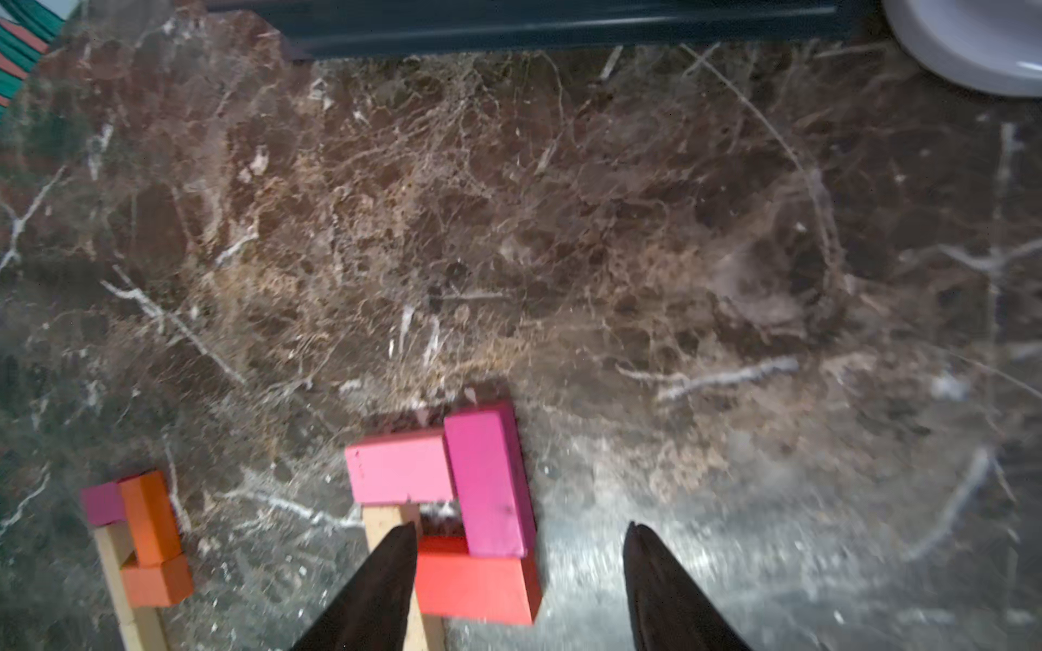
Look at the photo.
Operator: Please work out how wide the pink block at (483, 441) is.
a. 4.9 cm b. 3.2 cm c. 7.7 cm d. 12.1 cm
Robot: b
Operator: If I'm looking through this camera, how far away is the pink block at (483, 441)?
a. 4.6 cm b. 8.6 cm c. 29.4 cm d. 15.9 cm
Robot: d
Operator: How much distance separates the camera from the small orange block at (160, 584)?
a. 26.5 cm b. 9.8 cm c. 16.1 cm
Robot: a
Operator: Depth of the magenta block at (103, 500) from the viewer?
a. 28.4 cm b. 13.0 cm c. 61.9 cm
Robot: a
